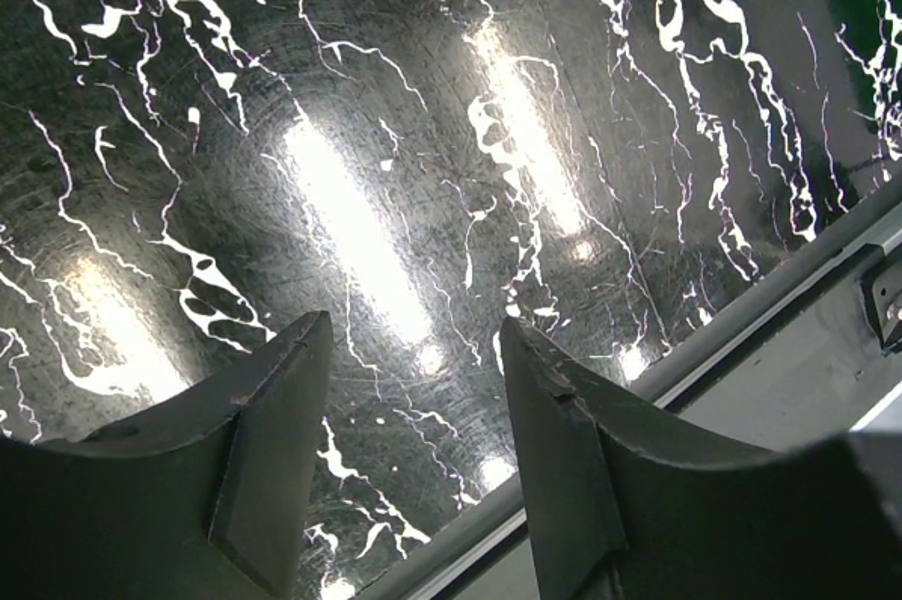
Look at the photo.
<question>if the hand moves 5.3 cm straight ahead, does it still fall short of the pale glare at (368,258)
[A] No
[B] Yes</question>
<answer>[B] Yes</answer>
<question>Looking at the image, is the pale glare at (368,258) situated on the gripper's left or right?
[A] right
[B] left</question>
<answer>[B] left</answer>
